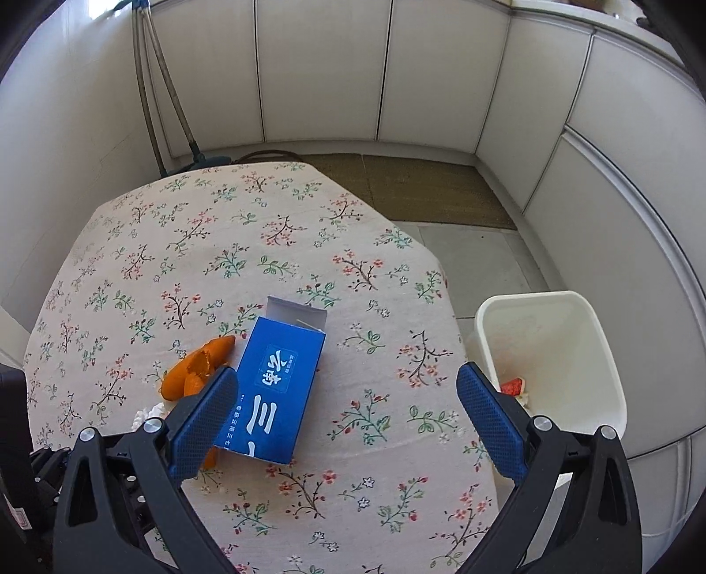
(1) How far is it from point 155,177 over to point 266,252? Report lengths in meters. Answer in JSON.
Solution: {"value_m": 0.799}
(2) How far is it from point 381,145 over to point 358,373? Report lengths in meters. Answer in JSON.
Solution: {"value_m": 0.938}
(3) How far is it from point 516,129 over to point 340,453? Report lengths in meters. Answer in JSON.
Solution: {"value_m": 0.953}
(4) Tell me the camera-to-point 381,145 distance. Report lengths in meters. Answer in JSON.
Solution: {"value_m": 0.918}
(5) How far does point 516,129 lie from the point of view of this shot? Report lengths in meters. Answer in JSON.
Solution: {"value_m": 0.630}
